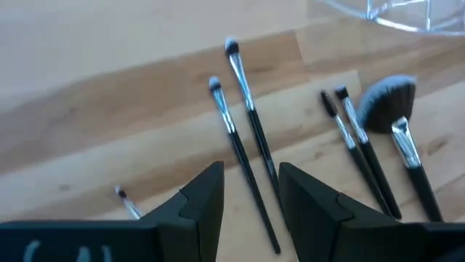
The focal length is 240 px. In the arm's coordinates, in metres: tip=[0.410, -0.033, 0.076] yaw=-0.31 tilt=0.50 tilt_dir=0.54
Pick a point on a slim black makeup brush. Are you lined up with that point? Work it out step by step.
Slim black makeup brush: pixel (386, 101)
Spot straight below the gripper: (216, 160)
Gap right in the picture ≈ 0.142 m
Gap up in the picture ≈ 0.046 m
Picture right, in the arm's axes = (cos(yaw), sin(yaw)) = (cos(-0.31), sin(-0.31)) = (0.952, -0.305)
Picture up, in the arm's axes = (-sin(yaw), cos(yaw)) = (0.305, 0.952)
Move = gap right * picture right + gap up * picture up = 0.142 * (0.952, -0.305) + 0.046 * (0.305, 0.952) = (0.149, 0.000) m
Target = tip + move = (0.410, -0.033) + (0.149, 0.000) = (0.559, -0.033) m
Length of the move = sqrt(0.149^2 + 0.000^2) = 0.149 m
Lined up (within 0.02 m)? 0.149 >= 0.02, so no
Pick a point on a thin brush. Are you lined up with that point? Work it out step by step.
Thin brush: pixel (215, 84)
Spot straight below the gripper: (216, 160)
Gap right in the picture ≈ -0.002 m
Gap up in the picture ≈ 0.055 m
Picture right, in the arm's axes = (cos(yaw), sin(yaw)) = (cos(-0.31), sin(-0.31)) = (0.952, -0.305)
Picture up, in the arm's axes = (-sin(yaw), cos(yaw)) = (0.305, 0.952)
Move = gap right * picture right + gap up * picture up = -0.002 * (0.952, -0.305) + 0.055 * (0.305, 0.952) = (0.015, 0.053) m
Target = tip + move = (0.410, -0.033) + (0.015, 0.053) = (0.425, 0.020) m
Length of the move = sqrt(0.015^2 + 0.053^2) = 0.055 m
Lined up (within 0.02 m)? 0.055 >= 0.02, so no
